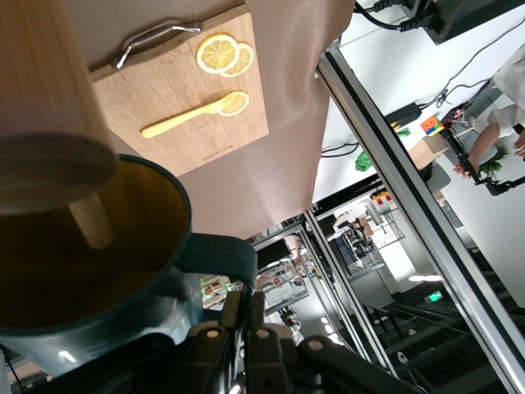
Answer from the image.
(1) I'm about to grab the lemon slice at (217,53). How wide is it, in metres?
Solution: 0.057 meters
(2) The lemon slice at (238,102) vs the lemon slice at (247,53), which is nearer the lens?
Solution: The lemon slice at (247,53)
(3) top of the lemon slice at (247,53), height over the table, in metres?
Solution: 0.026 meters
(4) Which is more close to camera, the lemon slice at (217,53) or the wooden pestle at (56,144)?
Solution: The wooden pestle
